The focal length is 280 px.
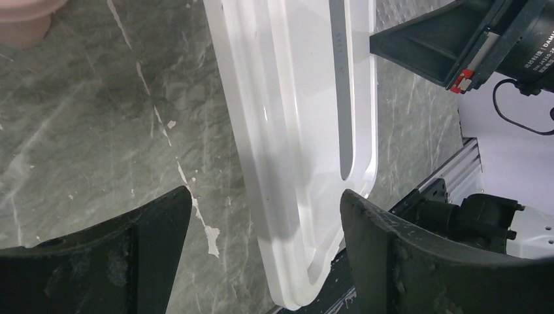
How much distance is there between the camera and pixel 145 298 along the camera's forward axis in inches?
3.84

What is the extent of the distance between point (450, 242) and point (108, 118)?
0.879ft

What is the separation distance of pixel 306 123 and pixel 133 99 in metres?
0.175

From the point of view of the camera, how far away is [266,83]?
12.7cm

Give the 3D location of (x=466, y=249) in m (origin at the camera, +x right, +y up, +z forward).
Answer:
(0.049, -0.023, 0.071)

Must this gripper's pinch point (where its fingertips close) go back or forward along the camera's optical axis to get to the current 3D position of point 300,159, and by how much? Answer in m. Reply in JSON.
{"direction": "forward", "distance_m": 0.022}

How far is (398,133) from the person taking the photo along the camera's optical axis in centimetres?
49.4

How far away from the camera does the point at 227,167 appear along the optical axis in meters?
0.315

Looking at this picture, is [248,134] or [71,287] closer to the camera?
[71,287]

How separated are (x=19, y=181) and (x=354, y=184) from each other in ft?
0.898

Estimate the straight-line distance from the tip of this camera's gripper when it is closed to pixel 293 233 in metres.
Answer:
0.033

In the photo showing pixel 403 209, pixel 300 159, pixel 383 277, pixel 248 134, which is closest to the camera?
pixel 383 277

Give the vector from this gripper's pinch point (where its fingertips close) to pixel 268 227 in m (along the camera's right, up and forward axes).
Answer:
(0.002, -0.020, 0.003)

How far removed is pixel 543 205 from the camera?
62.2cm

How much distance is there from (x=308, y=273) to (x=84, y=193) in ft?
0.655

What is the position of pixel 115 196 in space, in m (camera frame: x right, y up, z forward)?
(-0.146, -0.034, 0.254)

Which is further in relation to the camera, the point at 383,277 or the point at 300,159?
the point at 300,159

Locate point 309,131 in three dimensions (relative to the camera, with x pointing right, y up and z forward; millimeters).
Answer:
(22, 17, 182)

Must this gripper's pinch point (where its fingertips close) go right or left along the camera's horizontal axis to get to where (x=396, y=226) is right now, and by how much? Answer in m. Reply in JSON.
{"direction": "right", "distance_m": 0.046}

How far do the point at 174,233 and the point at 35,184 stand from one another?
0.177m

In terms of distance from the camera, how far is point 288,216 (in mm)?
156

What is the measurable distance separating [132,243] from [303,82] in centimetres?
12.6

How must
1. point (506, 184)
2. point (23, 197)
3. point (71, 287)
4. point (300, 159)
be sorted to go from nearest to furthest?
point (71, 287) < point (300, 159) < point (23, 197) < point (506, 184)

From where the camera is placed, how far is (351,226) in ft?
0.408

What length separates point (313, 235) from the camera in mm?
196

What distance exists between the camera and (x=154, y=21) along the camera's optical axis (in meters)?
0.267

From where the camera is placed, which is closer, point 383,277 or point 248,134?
point 383,277
